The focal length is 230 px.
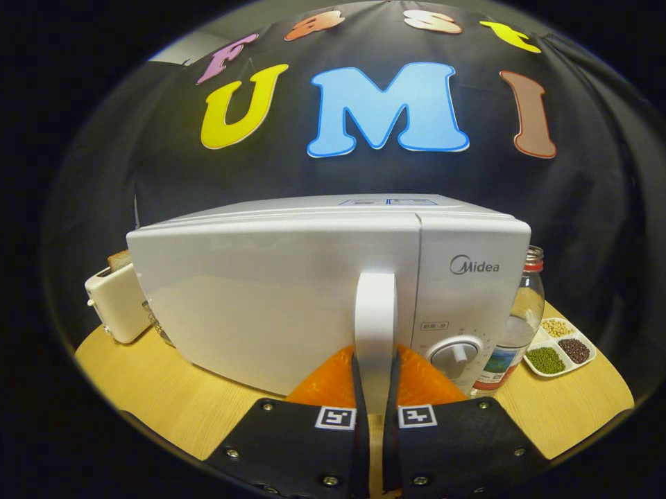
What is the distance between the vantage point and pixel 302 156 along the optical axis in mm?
481

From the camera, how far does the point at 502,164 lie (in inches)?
13.85

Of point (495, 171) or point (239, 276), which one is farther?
point (495, 171)

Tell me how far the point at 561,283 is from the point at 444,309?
1.907 ft

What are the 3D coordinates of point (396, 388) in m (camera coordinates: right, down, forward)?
(0.026, 0.074, 0.083)

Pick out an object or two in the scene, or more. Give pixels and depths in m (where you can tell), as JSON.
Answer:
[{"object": "vertical door handle", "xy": [376, 326], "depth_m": 0.104}, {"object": "white microwave", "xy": [315, 297], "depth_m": 0.133}, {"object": "water bottle", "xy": [523, 312]}, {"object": "wooden table", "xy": [155, 395]}]

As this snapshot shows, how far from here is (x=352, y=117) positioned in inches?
16.52

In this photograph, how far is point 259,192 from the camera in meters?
0.534

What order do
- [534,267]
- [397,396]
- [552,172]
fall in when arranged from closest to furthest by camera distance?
[397,396] < [534,267] < [552,172]

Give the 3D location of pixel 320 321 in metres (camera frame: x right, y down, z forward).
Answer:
(-0.010, 0.052, 0.139)

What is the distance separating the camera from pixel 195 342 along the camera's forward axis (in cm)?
19.7

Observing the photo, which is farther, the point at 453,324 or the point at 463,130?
the point at 463,130

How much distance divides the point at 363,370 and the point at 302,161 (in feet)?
1.617

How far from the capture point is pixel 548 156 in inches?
11.75

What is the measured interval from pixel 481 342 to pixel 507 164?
452mm

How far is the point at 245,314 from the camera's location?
153 millimetres

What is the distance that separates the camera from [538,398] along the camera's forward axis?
126 mm
